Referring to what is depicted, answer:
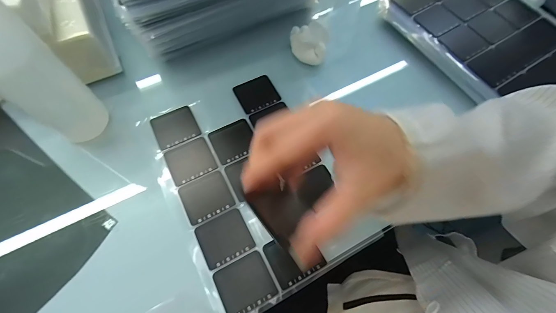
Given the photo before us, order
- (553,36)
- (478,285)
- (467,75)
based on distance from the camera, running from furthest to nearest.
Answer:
(553,36), (467,75), (478,285)

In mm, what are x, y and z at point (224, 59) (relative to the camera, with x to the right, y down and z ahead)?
(-90, -164, 459)

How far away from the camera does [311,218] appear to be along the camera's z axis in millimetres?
172

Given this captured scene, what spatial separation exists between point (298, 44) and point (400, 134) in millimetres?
271

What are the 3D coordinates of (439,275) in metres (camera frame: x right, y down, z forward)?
(0.195, 0.144, 0.328)

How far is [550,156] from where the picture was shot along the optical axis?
220 millimetres

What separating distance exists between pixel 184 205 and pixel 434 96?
399 millimetres

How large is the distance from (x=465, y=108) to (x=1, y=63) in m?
0.535

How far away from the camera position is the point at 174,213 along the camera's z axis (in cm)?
31.6

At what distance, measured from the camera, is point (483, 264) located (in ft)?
1.010

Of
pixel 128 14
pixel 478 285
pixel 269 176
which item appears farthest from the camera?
pixel 128 14

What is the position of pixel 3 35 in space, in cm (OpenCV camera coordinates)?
(-23.2, -10.2, 22.9)

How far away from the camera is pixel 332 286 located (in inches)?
15.24

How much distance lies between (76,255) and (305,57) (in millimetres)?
380

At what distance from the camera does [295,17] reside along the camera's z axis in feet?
1.576

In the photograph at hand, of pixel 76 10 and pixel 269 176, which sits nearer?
pixel 269 176

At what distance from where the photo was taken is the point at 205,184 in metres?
0.329

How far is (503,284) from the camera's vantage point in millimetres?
266

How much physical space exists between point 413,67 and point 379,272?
1.047ft

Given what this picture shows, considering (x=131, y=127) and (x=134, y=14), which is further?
(x=131, y=127)

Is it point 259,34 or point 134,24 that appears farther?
point 259,34

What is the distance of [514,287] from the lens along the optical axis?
9.97 inches

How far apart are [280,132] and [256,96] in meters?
0.199
